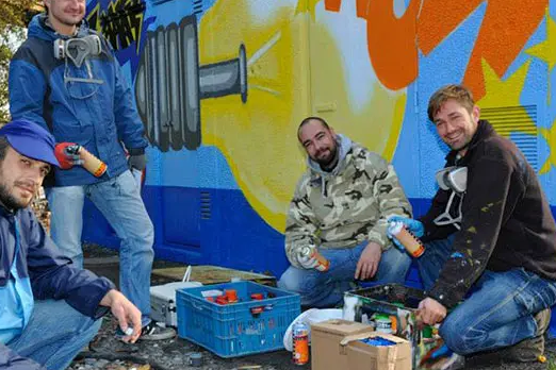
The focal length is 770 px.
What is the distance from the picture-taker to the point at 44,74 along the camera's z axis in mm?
5202

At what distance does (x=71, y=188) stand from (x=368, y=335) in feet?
7.62

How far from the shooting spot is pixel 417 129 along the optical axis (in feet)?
19.1

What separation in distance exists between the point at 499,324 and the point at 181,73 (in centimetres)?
530

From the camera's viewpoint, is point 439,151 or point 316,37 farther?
point 316,37

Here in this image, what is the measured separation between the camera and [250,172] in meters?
7.61

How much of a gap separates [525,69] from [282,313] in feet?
7.49

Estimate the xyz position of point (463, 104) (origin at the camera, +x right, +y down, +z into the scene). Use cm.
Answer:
(108, -47, 444)

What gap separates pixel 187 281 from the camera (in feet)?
20.9

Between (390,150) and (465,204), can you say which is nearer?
(465,204)

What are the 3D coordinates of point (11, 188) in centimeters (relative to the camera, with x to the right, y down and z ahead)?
(-108, 2, 317)

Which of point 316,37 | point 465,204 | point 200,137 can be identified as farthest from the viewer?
point 200,137

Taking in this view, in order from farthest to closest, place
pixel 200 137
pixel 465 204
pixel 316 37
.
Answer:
pixel 200 137 → pixel 316 37 → pixel 465 204

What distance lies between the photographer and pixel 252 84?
24.6ft

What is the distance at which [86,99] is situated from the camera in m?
5.34

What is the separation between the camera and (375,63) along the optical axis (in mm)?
6151

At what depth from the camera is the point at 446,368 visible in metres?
4.41

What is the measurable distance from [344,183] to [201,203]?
3.30m

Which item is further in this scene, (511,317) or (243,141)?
(243,141)

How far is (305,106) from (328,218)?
1.67m

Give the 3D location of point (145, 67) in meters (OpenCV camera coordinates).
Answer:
(-1.60, -1.42, 9.37)

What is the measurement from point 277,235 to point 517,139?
2.82 metres

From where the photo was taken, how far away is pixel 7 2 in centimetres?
2055
